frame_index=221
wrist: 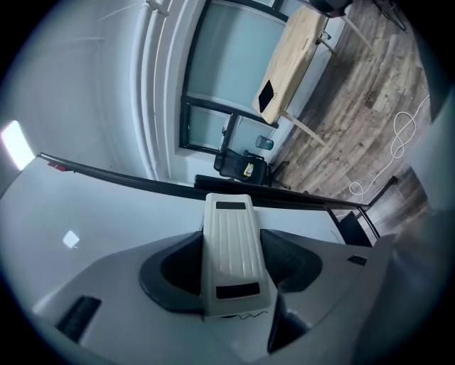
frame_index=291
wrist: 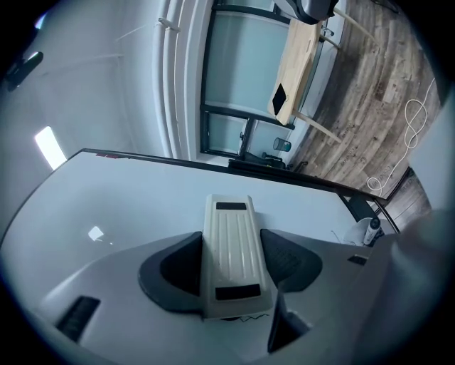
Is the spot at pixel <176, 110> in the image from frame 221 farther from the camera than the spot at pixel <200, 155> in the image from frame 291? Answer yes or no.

No.

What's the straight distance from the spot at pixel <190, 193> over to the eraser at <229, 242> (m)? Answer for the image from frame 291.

0.1

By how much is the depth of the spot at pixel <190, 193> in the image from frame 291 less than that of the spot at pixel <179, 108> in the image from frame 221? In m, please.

1.3

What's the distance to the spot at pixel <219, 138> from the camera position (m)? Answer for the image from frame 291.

2.1

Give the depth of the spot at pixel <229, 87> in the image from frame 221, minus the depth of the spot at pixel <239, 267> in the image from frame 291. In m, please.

1.3

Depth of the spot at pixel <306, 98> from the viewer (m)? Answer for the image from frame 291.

1.2

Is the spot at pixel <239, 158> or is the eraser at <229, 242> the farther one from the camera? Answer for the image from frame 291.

spot at pixel <239, 158>

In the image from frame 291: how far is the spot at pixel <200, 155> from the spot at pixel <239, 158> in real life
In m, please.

0.8

